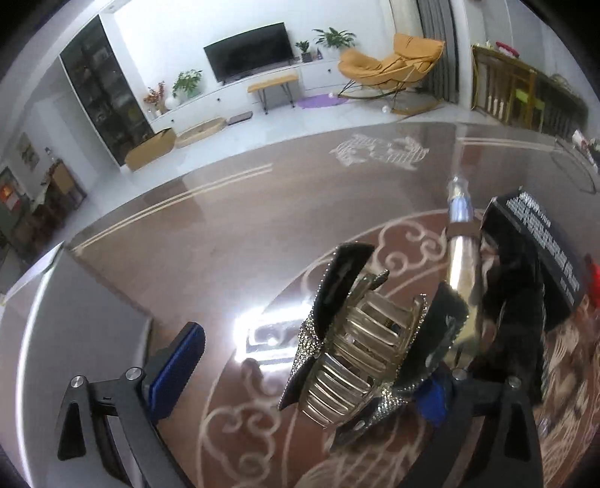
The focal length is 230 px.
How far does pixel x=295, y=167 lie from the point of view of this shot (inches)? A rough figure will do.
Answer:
About 10 in
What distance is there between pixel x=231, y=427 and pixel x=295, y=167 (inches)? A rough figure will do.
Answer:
About 10 in
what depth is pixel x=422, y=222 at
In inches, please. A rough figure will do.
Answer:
About 6 in
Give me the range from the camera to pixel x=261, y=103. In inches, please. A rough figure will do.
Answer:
About 78 in
